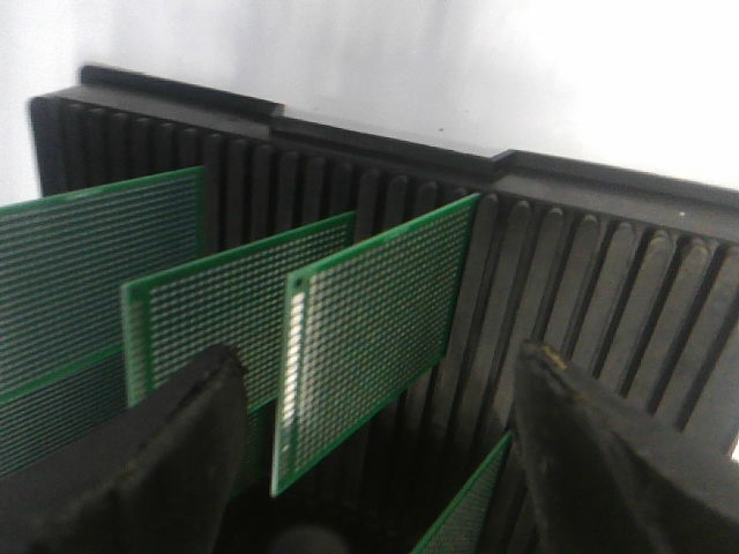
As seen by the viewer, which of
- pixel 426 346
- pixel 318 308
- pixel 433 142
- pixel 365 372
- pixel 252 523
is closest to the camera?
pixel 318 308

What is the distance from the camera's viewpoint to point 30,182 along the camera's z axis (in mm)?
269

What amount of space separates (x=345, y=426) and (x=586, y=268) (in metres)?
0.082

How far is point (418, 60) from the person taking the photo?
0.198m

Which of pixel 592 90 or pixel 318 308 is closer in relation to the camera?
pixel 318 308

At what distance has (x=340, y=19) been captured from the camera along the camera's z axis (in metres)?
0.202

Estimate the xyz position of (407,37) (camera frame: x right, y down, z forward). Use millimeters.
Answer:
(13, -74, 197)

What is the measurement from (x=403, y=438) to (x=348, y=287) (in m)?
0.100

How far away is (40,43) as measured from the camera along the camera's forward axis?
0.802 ft

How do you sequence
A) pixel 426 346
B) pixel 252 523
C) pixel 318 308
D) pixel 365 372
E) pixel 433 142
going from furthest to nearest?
pixel 252 523 → pixel 433 142 → pixel 426 346 → pixel 365 372 → pixel 318 308

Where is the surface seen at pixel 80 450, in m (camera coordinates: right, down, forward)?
(-0.039, 0.027, 0.076)

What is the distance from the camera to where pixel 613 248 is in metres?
0.161

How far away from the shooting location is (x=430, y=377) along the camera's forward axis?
19.7 centimetres

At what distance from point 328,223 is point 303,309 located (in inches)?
2.35

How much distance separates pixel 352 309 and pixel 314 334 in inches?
0.52

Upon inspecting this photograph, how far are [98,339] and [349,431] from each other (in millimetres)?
89

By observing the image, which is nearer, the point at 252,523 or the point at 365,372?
the point at 365,372

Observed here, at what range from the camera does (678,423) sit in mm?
173

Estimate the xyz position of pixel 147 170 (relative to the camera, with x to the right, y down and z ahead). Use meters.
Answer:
(-0.079, -0.029, 0.201)

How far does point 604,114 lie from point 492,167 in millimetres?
40

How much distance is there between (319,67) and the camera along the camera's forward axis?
209mm

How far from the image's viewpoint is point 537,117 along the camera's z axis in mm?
191

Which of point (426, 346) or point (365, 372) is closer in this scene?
point (365, 372)
